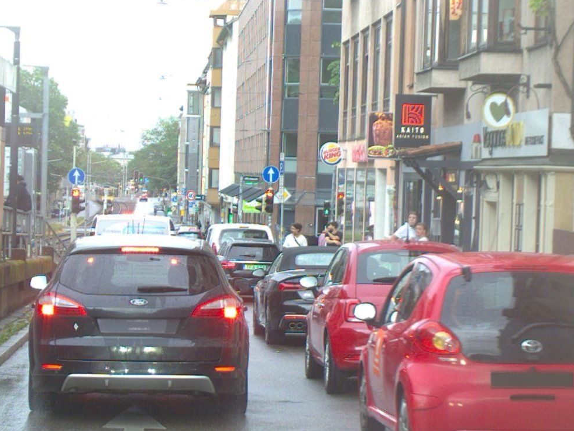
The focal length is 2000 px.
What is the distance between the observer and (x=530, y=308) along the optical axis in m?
13.0

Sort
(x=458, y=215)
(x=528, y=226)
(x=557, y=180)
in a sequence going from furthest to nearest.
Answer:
(x=458, y=215)
(x=528, y=226)
(x=557, y=180)

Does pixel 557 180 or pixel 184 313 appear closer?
pixel 184 313

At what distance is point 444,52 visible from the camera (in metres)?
36.7

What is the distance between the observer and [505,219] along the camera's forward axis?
32193 mm

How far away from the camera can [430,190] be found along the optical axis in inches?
1630

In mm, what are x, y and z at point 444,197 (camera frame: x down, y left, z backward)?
(-357, -3054, -39171)

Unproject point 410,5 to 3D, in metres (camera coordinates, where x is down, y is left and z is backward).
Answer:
(-4.74, -2.80, -45.98)

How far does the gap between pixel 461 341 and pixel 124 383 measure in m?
3.34

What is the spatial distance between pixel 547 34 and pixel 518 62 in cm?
234

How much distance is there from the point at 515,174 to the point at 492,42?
6.61 feet

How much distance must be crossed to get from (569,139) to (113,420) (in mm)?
13395

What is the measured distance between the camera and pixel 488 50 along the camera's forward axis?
104 ft

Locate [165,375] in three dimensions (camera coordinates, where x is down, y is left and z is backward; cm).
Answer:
(122, 93, -1529)

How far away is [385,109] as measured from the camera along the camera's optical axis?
50197 millimetres

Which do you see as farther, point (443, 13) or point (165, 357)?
point (443, 13)

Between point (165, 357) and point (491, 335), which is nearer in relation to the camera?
point (491, 335)

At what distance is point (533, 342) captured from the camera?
42.3ft

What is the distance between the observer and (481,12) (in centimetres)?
3467

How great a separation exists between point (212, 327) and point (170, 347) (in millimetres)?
365

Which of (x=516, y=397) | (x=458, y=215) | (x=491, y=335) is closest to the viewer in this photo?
(x=516, y=397)

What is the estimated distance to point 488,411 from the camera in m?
12.8

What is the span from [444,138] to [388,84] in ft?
40.3
